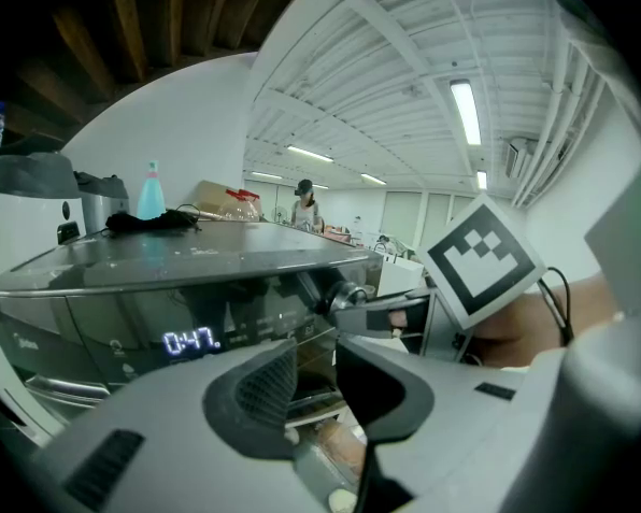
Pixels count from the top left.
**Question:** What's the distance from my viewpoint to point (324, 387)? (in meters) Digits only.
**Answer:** 0.211

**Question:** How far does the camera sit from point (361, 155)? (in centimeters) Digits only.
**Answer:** 372.3

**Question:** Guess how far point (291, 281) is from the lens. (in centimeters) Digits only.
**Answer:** 15.3

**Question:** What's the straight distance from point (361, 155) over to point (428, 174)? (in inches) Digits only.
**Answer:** 80.8

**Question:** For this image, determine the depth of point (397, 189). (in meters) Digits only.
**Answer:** 5.327

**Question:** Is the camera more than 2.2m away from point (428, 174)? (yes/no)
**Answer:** Yes

